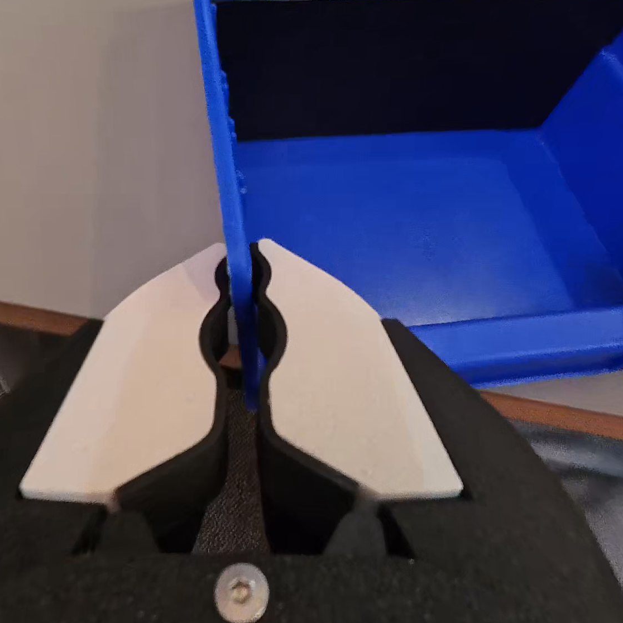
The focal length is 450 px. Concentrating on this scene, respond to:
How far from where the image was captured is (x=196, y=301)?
0.10 metres

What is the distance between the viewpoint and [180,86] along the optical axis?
247 mm

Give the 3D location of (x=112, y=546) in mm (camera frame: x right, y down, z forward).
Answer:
(-26, 29, 55)

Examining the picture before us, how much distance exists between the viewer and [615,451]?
0.32 metres

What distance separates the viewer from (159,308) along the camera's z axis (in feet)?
0.31

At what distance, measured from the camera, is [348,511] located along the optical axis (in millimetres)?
68

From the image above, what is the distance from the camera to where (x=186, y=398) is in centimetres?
7.6

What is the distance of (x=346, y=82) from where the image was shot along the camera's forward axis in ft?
0.71

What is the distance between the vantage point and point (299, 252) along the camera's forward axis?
0.702ft

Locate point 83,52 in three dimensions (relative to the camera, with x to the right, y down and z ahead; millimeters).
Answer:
(-141, -159, 244)

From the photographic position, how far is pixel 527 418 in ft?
0.74
